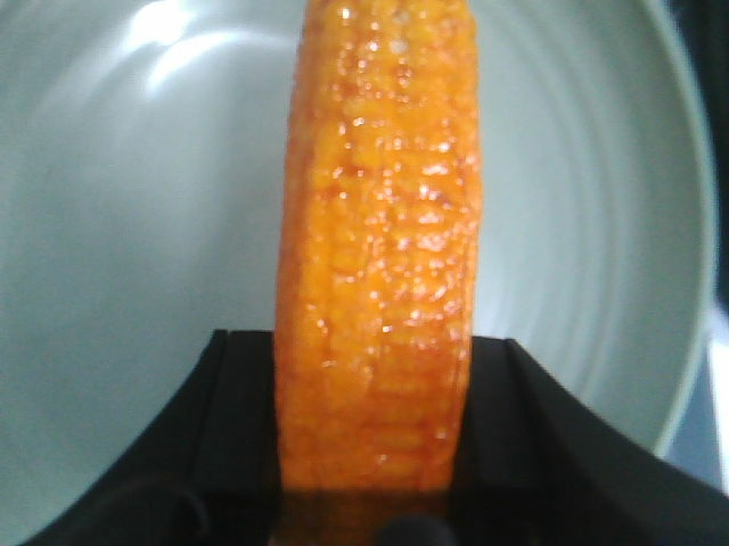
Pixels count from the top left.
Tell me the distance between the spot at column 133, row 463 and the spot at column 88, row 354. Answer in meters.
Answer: 0.073
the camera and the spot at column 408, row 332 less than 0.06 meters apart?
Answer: No.
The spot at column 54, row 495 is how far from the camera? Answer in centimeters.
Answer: 13.4
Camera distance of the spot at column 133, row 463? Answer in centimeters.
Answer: 7.7
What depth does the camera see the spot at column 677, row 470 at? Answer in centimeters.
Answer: 7.3
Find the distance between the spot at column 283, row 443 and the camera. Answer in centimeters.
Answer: 8.6
